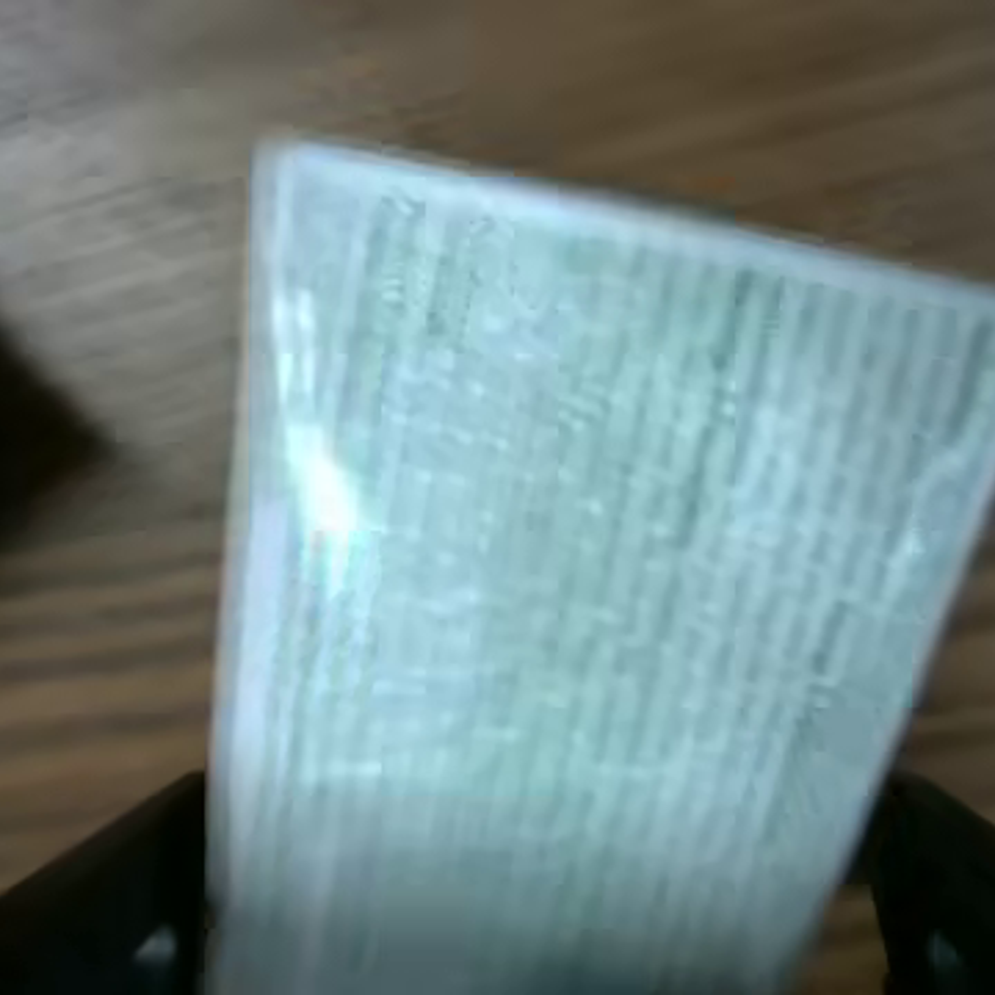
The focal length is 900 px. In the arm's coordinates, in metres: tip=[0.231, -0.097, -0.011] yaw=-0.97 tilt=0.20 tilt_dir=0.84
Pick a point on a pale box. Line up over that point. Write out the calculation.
Pale box: at (587, 609)
Going straight down, the gripper lands at: (552, 817)
Error right in the picture: about 0.004 m
Error up in the picture: about 0.029 m
Picture right, in the arm's axes = (cos(yaw), sin(yaw)) = (cos(-0.97), sin(-0.97)) = (0.565, -0.825)
Picture up, in the arm's axes = (-sin(yaw), cos(yaw)) = (0.825, 0.565)
Move = error right * picture right + error up * picture up = 0.004 * (0.565, -0.825) + 0.029 * (0.825, 0.565) = (0.026, 0.013) m
Target = tip + move = (0.231, -0.097) + (0.026, 0.013) = (0.257, -0.084) m
Length of the move = sqrt(0.026^2 + 0.013^2) = 0.029 m
Lined up before moving (within 0.02 m)? 0.029 >= 0.02, so no
